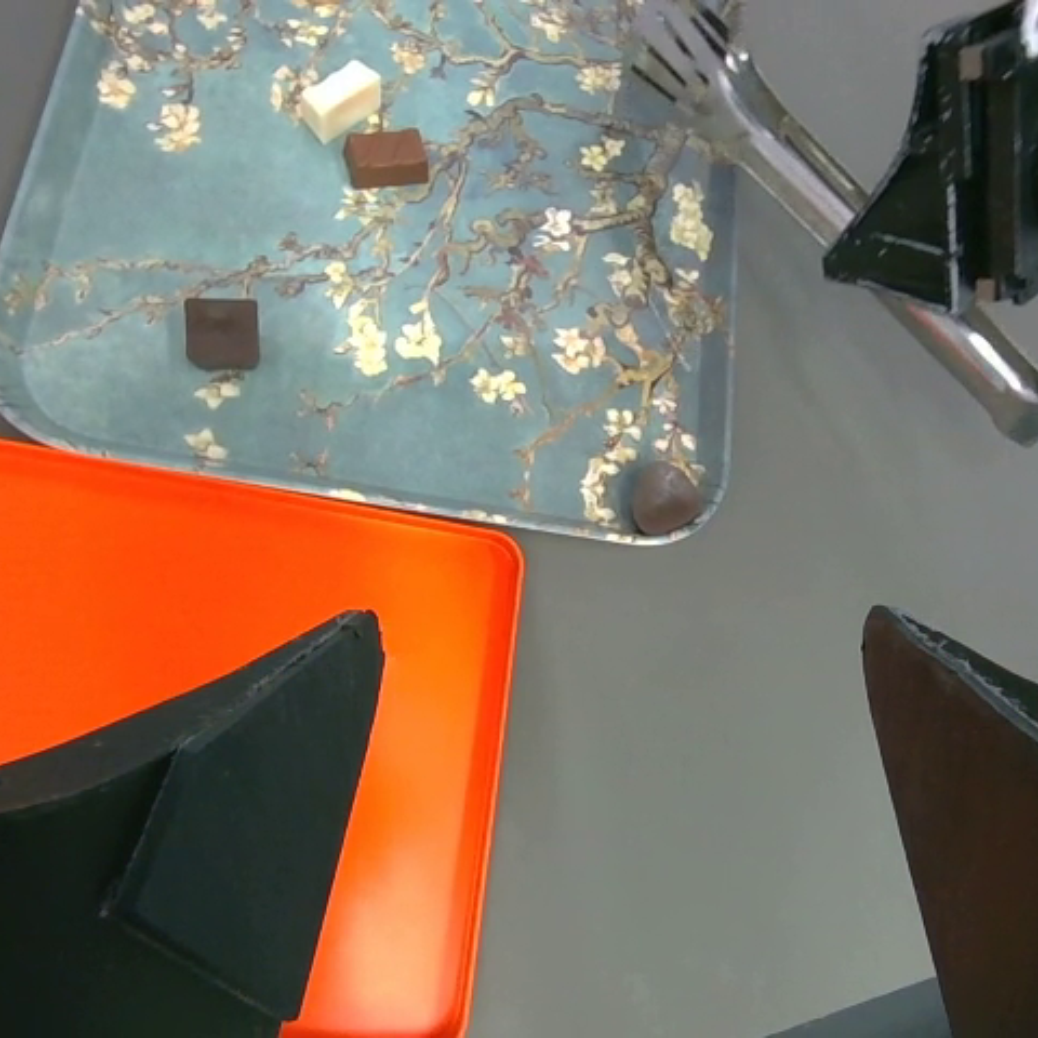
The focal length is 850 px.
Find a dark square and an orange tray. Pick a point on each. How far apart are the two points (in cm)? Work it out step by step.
Dark square: at (221, 325), depth ≈ 33.3 cm
Orange tray: at (167, 574), depth ≈ 32.0 cm
Offset across the image ≈ 9.9 cm
Depth offset = 33.3 - 32.0 = 1.3 cm
Distance = √(offset across the image² + depth offset²) = √(9.9² + 1.3²) = 10.0 cm
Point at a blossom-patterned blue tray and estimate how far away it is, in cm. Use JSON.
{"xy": [500, 336], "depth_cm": 38.9}
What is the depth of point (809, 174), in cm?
38.8
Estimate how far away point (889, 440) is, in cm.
45.1
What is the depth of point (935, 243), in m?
0.328
